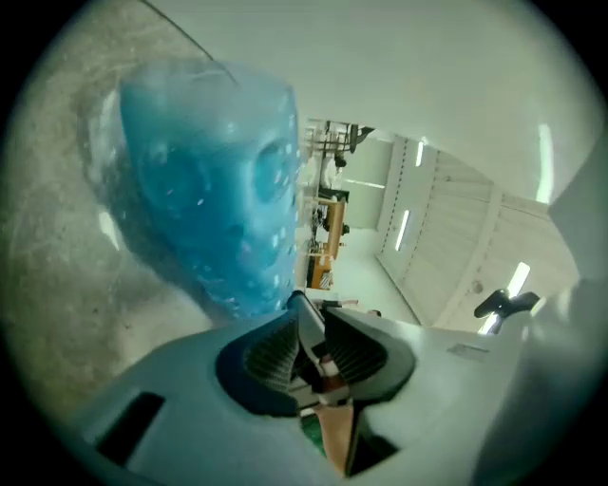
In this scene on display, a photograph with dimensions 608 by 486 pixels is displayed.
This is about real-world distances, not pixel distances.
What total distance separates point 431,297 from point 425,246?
126.0 centimetres

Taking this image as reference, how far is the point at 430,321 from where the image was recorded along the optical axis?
236.3cm

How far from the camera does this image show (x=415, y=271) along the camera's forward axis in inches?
128.34

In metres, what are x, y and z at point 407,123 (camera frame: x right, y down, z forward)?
(0.130, -0.157, 0.133)

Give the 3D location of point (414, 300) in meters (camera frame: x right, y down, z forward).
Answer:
(2.765, 1.489, 3.085)

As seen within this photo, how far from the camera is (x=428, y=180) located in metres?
2.881

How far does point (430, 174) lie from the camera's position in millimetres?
2786

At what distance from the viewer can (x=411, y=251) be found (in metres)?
3.513

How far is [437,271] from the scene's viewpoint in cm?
250.3

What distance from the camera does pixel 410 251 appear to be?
11.649 feet

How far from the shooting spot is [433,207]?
2.762 meters

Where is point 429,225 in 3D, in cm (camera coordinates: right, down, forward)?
(297.8, -43.8, 288.7)

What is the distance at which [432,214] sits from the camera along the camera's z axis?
2798 mm

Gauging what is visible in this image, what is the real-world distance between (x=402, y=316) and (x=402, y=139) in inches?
222.94
